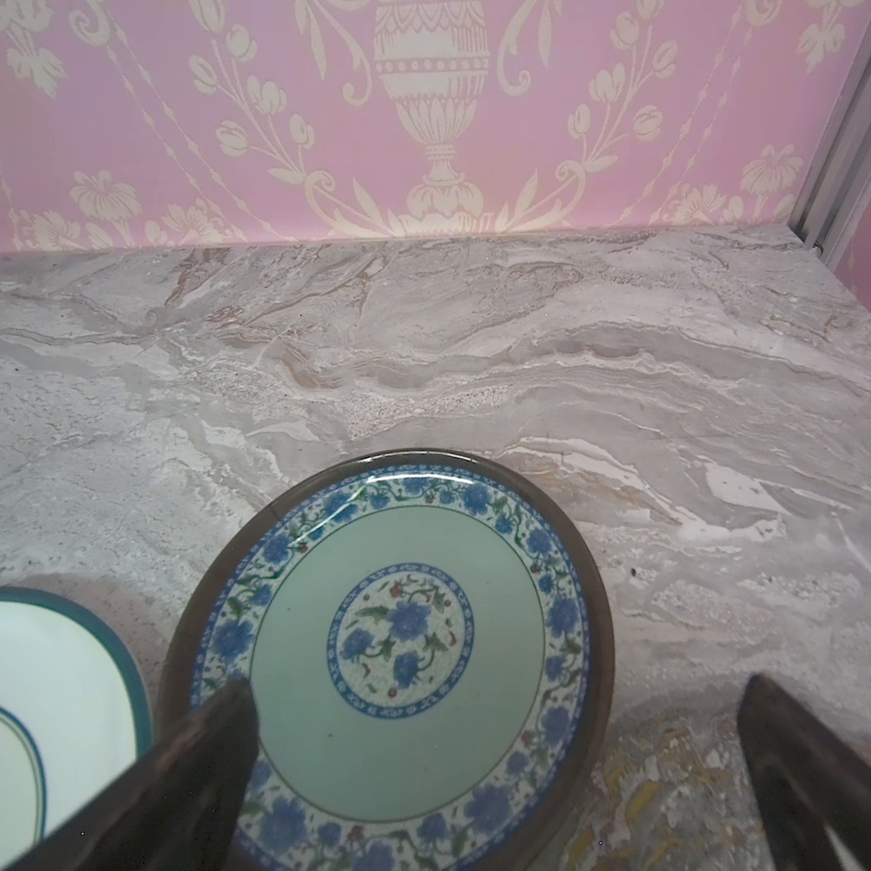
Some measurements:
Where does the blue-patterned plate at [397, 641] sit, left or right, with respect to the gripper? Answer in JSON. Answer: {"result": "left"}
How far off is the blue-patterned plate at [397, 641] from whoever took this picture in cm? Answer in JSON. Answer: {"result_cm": 18}
